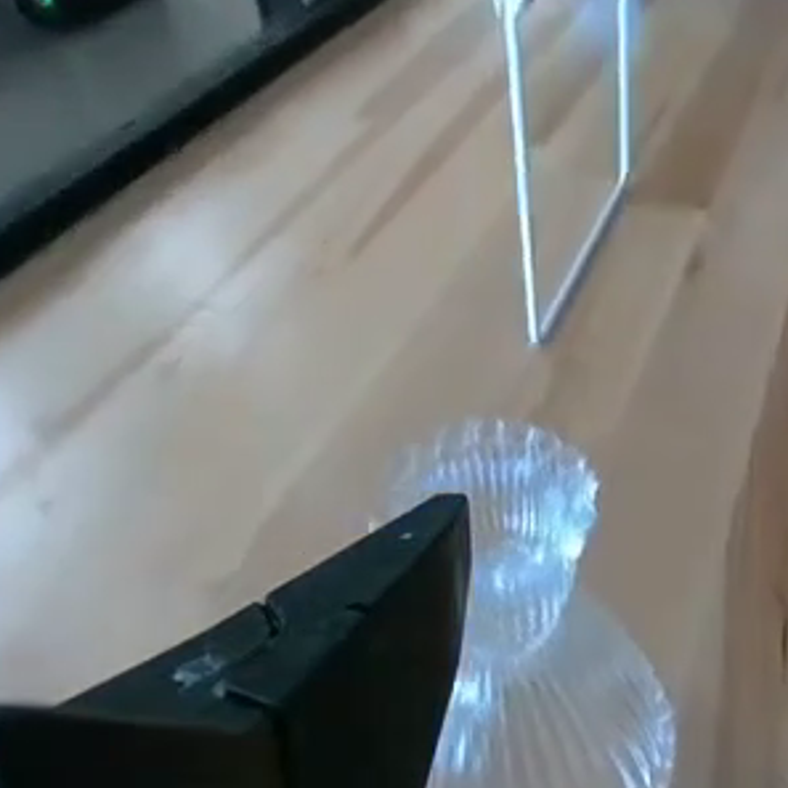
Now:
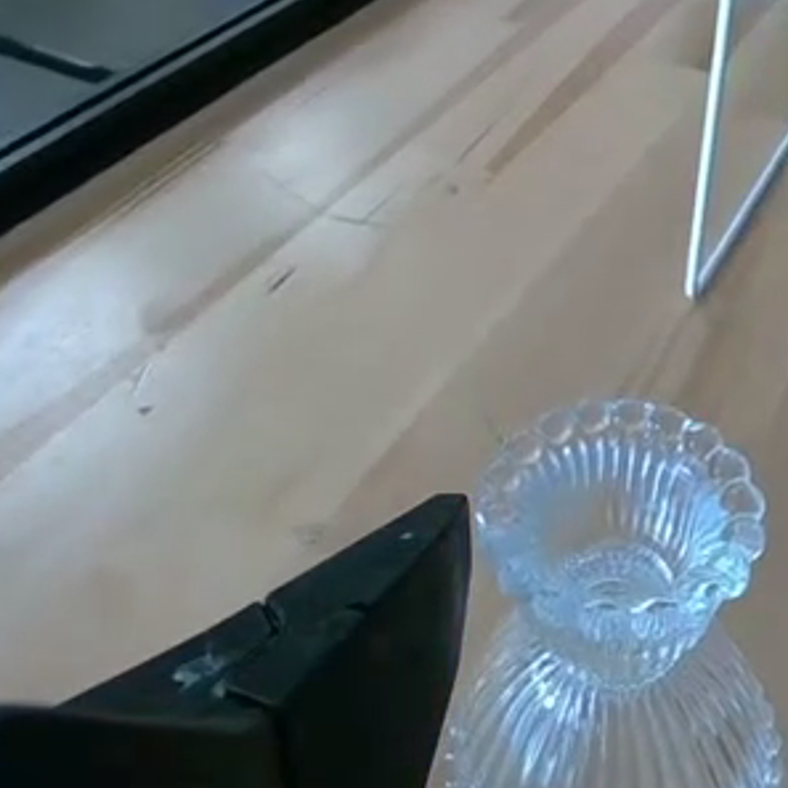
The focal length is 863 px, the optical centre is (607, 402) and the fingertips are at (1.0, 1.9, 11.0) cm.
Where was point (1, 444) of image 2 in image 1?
out of view
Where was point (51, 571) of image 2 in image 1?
out of view
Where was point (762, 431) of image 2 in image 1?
[605, 436]
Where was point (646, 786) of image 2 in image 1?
[546, 749]
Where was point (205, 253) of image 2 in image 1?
[90, 358]
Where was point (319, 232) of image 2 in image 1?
[200, 325]
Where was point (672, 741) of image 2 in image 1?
[564, 705]
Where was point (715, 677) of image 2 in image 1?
[598, 645]
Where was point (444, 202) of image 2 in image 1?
[312, 285]
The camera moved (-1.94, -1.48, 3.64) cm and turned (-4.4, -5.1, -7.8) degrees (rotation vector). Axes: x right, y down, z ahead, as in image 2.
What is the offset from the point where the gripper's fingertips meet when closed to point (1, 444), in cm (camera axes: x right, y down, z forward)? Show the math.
In image 1: out of view, so can't triangulate
Estimated depth ≈ 24.8 cm
Right of the camera ≈ -17.7 cm
Down from the camera ≈ 1.2 cm
Offset = (right, down, depth) - fingertips = (-17.7, 1.2, 24.8) - (1.0, 1.9, 11.0) = (-18.7, -0.7, 13.8) cm
Between the fingers? no
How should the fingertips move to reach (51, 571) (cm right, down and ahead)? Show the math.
In image 1: out of view, so can't triangulate
Estimated depth ≈ 21.8 cm
Right of the camera ≈ -14.2 cm
Down from the camera ≈ 4.3 cm
Offset = (right, down, depth) - fingertips = (-14.2, 4.3, 21.8) - (1.0, 1.9, 11.0) = (-15.2, 2.4, 10.8) cm
Between the fingers? no
